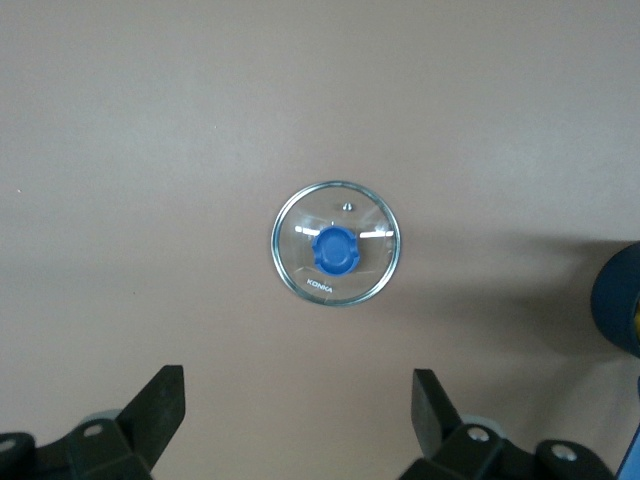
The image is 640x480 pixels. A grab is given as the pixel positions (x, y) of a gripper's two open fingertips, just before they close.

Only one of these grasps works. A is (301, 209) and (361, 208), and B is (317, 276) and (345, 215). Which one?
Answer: B

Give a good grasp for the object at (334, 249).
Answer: [[305, 250], [365, 245]]

